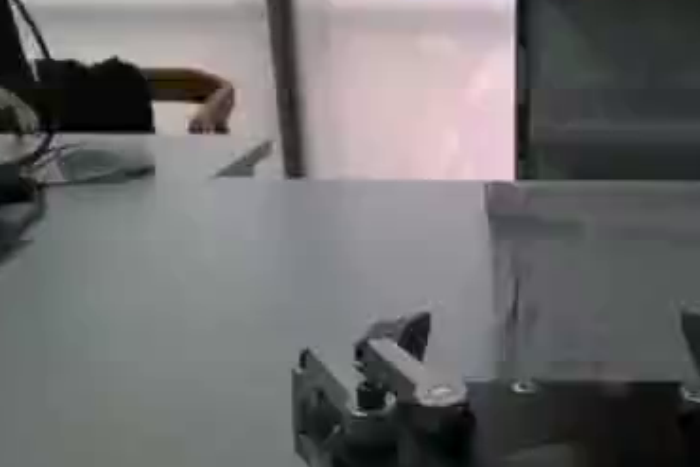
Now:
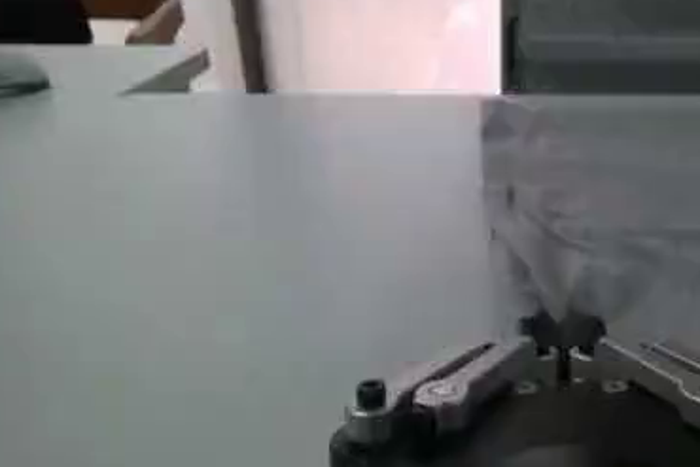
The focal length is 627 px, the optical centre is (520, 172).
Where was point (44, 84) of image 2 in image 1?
[151, 168]
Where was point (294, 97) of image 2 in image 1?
[343, 182]
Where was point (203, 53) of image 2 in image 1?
[266, 143]
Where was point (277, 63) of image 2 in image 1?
[314, 142]
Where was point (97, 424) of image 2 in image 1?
[243, 395]
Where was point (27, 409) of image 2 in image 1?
[199, 386]
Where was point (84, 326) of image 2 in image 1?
[221, 341]
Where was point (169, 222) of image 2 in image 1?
[264, 276]
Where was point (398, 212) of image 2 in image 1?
[425, 271]
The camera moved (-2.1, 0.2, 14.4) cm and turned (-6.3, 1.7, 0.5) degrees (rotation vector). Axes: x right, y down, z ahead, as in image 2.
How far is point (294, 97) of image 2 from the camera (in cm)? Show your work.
Match in image 1: (343, 182)
Lens distortion: small
With the camera's turn undone = (343, 182) rotated by (6.3, -1.7, -0.5) degrees = (322, 114)
Disparity in x = 322 - 294 = 28 px
Pixels from centre = 322 - 520 = -198 px
Depth = (focal length × move right - pixels from centre × move ahead) / disparity = (627 × (-2.1) - (-198) × 14.4) / 28 = (-1316.7 - (-2851.2)) / 28 = 1534.5 / 28 = 54.8 cm
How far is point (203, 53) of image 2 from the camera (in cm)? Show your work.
Match in image 1: (266, 143)
Lens distortion: small
With the camera's turn undone = (266, 143) rotated by (6.3, -1.7, -0.5) degrees = (241, 75)
Disparity in x = 241 - 203 = 38 px
Pixels from centre = 241 - 520 = -279 px
Depth = (focal length × move right - pixels from centre × move ahead) / disparity = (627 × (-2.1) - (-279) × 14.4) / 38 = (-1316.7 - (-4017.6)) / 38 = 2700.9 / 38 = 71.1 cm
